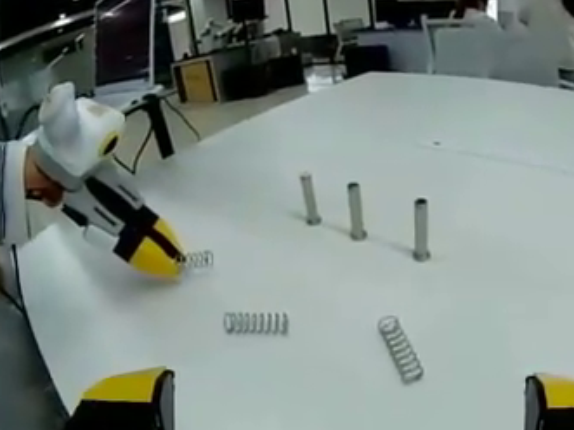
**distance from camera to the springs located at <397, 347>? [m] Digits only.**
0.230

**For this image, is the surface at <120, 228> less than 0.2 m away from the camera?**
no

